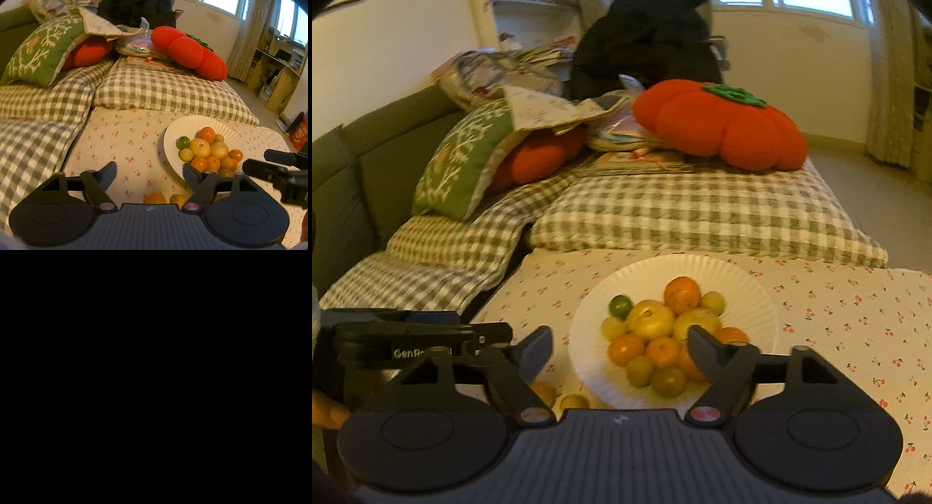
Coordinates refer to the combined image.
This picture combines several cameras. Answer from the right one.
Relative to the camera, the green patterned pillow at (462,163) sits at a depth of 48.8 centimetres.
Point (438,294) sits 38.3 centimetres from the camera.
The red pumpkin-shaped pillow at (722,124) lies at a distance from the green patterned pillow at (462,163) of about 48.9 centimetres.
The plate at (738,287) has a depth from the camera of 30.3 centimetres.
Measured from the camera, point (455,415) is 5.0 centimetres away.
